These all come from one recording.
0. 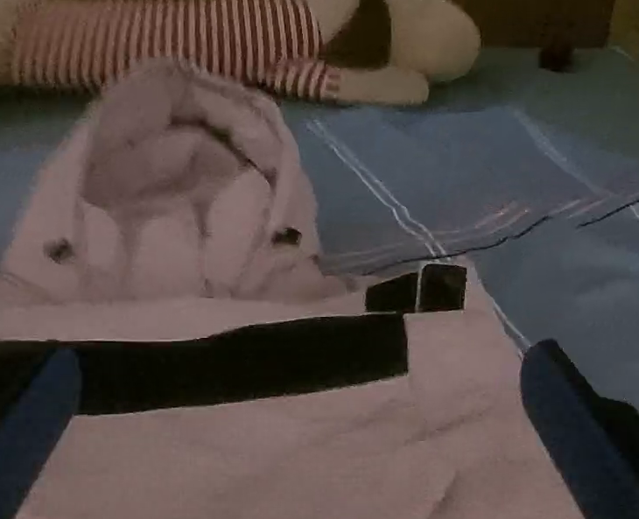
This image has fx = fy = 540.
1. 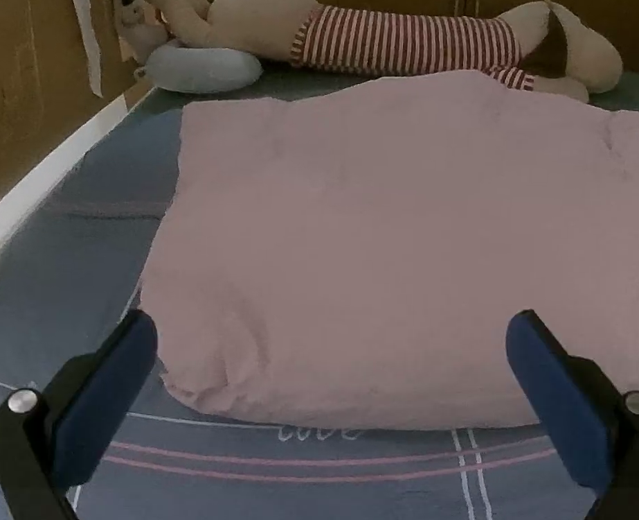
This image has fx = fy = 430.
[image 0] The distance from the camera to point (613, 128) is 87 centimeters.
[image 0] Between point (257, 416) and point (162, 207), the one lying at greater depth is point (162, 207).
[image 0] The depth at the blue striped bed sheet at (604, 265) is 51 centimeters.
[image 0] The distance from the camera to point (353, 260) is 51 centimeters.
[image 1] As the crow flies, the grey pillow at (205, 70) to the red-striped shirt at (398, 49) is 44 centimeters.
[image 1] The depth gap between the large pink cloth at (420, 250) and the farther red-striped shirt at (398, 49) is 56 centimeters.
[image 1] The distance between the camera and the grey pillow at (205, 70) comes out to 83 centimeters.
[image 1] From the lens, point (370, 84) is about 42 centimeters away.
